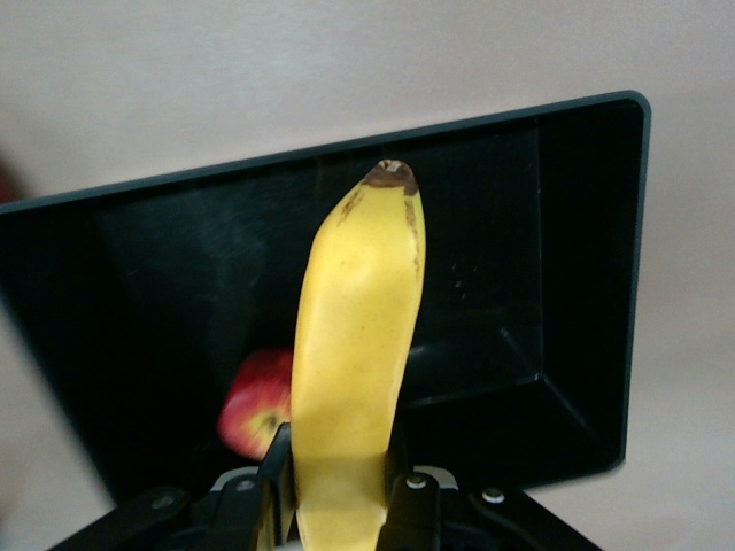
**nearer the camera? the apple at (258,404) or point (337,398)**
Point (337,398).

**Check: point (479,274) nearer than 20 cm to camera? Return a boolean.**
False

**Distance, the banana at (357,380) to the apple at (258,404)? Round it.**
19 cm.

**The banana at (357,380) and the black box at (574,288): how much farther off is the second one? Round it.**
18 cm.

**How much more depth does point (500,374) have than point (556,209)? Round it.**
7 cm.

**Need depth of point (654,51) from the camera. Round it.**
30 cm.

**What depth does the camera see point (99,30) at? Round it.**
25 cm.

